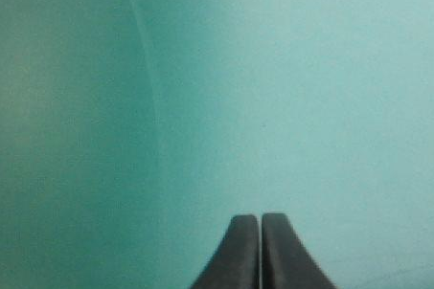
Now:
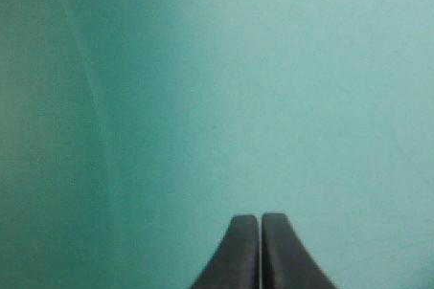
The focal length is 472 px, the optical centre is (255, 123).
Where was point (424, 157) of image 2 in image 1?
out of view
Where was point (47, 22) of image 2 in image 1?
[113, 9]
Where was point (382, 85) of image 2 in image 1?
[430, 102]
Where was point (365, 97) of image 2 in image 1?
[412, 112]
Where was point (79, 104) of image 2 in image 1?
[137, 92]
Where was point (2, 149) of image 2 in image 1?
[64, 127]
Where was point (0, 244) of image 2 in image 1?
[56, 217]
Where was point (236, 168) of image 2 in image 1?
[281, 169]
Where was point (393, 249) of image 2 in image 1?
[428, 264]
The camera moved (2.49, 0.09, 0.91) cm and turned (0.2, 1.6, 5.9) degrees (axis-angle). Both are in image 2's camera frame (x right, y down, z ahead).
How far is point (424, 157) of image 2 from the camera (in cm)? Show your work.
In image 1: out of view, so can't triangulate
Depth ~ 33.6 cm
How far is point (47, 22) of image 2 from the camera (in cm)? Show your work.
In image 1: (113, 9)
Lens distortion: small
Corrected for the turn = (113, 9) rotated by (-0.2, -1.6, -5.9) degrees = (88, 26)
Disparity in x = 88 - 47 = 41 px
Pixels from centre = 88 - 255 = -167 px
Depth = (focal length * move right - pixels from centre * move ahead) / disparity = (472 * 2.49 - (-167) * 0.91) / 41 = (1175.28 - (-151.97)) / 41 = 1327.25 / 41 = 32.4 cm
